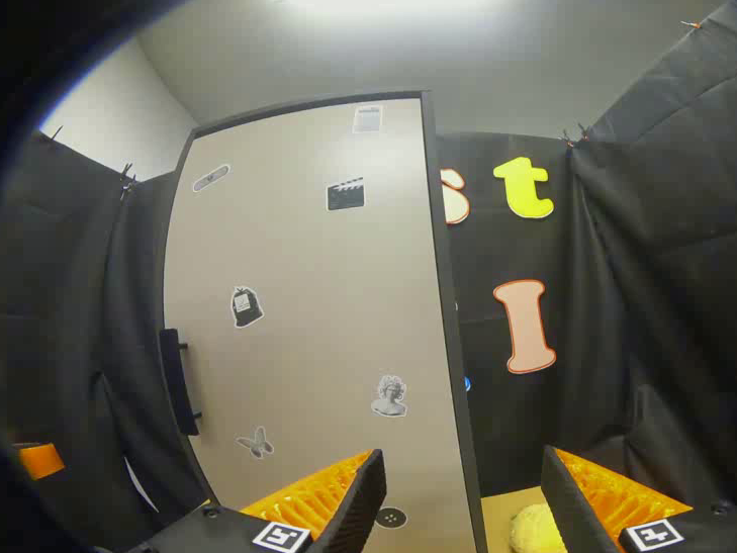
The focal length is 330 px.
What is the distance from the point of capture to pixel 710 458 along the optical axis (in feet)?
1.087

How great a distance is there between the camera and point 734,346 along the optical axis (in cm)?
34.0

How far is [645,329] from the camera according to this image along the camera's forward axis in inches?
27.02

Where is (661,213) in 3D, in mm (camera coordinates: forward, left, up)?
(584, -740, 230)

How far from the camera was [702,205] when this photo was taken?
426 millimetres

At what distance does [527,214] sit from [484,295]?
0.381 metres

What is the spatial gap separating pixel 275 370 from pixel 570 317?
966 millimetres

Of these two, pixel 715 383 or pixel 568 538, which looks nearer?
pixel 568 538

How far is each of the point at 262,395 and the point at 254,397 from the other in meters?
0.012

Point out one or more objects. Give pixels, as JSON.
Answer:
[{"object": "handle", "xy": [177, 382]}]

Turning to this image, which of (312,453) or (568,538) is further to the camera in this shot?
(312,453)

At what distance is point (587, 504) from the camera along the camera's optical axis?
60 millimetres

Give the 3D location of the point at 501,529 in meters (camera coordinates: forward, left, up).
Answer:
(0.509, -0.271, -0.694)

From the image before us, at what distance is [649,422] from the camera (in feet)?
1.964

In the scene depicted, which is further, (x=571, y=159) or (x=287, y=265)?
(x=571, y=159)

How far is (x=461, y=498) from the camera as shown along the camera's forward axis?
29.5cm

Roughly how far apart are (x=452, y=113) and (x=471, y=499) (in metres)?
1.717

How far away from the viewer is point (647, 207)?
642 millimetres
